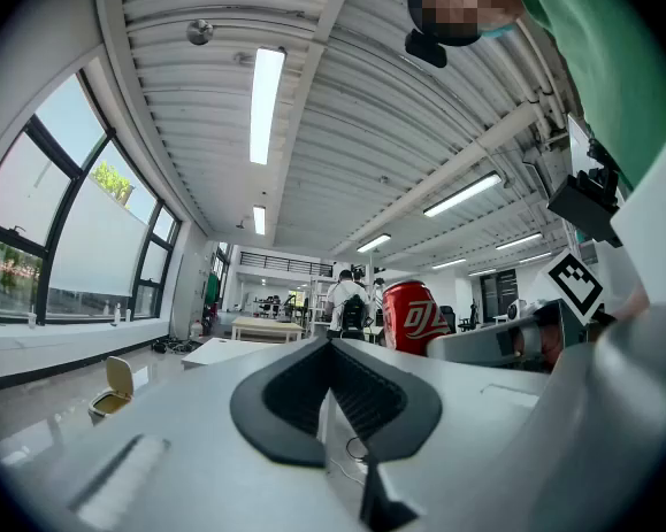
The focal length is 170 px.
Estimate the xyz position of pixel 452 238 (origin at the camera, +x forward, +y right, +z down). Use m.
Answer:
(3.968, 3.095, -0.677)

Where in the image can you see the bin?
[113,386]

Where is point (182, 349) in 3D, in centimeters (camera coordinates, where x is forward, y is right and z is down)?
(223.4, -253.9, 148.2)

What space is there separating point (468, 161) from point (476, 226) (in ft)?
7.88

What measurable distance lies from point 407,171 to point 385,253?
3455 mm

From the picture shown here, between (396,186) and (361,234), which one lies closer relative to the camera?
(396,186)

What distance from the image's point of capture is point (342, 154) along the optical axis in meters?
1.92

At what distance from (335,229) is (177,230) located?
144.03 inches

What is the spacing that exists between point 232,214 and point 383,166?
10.664 ft

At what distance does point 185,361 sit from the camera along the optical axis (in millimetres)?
611

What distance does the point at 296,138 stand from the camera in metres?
1.68

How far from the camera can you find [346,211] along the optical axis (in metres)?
3.27

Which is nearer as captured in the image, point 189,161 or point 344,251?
point 189,161

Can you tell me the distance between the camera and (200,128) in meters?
1.37

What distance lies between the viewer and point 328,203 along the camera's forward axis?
3.01m

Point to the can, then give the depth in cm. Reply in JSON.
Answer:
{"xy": [412, 317], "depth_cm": 16.5}

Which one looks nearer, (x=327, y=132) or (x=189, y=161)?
(x=327, y=132)

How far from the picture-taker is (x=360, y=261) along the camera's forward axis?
5247mm

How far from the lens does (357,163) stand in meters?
2.05
